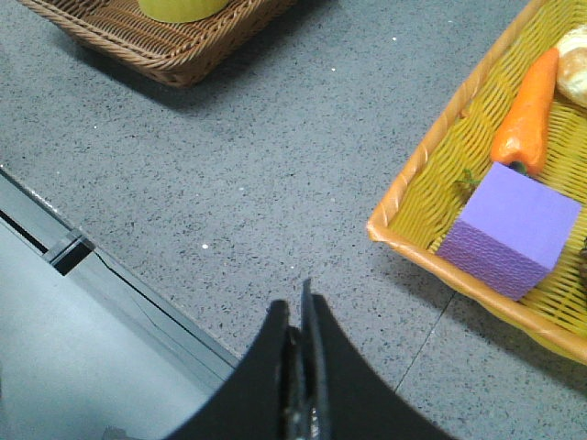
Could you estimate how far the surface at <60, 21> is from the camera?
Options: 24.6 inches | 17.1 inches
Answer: 17.1 inches
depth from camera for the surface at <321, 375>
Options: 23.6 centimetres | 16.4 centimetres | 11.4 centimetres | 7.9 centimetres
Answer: 7.9 centimetres
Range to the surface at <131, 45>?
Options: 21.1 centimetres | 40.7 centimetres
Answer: 40.7 centimetres
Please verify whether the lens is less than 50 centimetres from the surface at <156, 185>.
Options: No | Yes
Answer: Yes
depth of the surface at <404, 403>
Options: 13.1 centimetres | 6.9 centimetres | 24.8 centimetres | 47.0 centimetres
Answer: 6.9 centimetres
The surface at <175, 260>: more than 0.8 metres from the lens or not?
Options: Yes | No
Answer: No
